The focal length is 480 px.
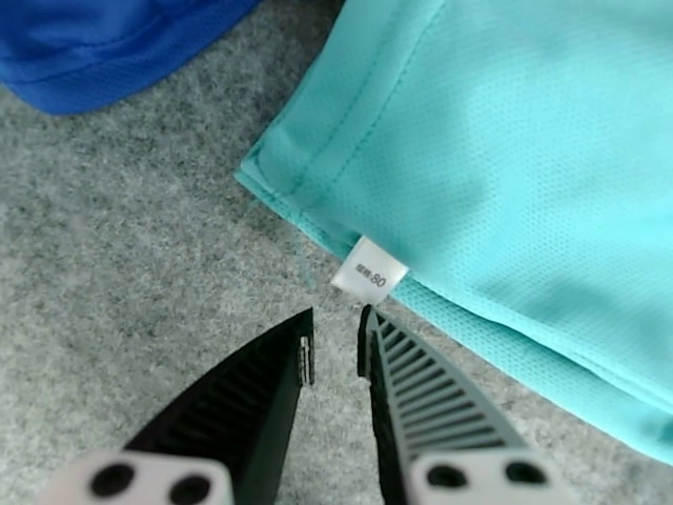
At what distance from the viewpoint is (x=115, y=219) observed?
139 mm

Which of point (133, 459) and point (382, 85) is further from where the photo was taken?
point (382, 85)

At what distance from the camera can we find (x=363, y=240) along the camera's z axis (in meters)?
0.13

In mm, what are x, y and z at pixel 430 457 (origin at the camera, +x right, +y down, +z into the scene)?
(18, 37, 85)

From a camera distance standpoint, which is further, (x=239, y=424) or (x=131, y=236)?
(x=131, y=236)

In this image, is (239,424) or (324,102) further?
(324,102)

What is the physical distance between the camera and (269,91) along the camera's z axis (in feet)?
0.43

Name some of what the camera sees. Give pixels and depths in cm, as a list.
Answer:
- blue shirt (104,41): 11.6 cm
- white label (367,278): 13.0 cm

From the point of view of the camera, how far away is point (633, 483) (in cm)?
16.1

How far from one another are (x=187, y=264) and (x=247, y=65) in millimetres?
59

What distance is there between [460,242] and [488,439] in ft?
0.16

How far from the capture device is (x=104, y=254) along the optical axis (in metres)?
0.14

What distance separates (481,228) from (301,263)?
0.175 feet

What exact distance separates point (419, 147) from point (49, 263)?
11.2 centimetres

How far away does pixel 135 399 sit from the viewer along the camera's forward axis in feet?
0.50

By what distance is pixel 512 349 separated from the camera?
0.429ft

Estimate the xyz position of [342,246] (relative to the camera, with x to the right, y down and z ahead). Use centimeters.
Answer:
(0.4, 0.0, 13.4)

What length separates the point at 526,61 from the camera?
112 mm
